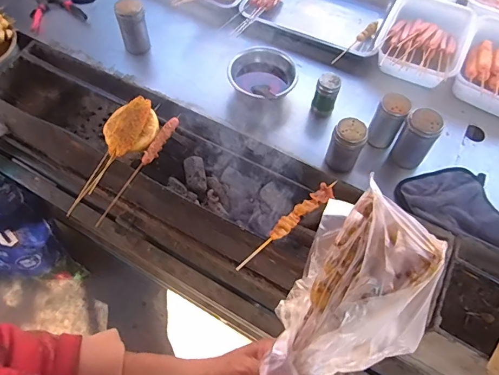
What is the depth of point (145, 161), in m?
0.804
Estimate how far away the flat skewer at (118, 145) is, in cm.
82.4
